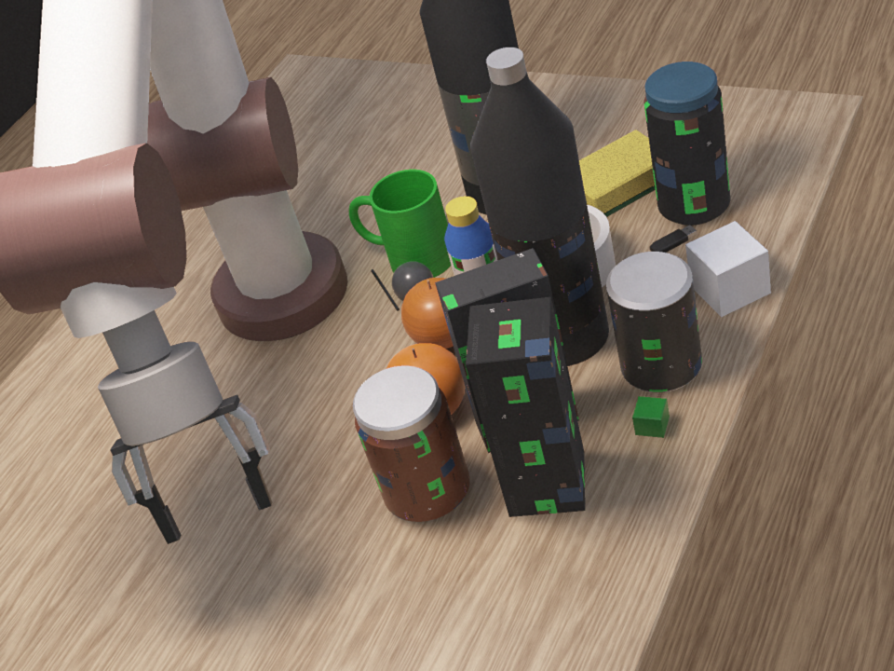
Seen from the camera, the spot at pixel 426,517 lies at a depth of 4 ft.
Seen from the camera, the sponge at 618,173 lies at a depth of 5 ft.
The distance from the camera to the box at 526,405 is 3 ft.
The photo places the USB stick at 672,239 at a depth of 4 ft.
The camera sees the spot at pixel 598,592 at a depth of 3 ft.
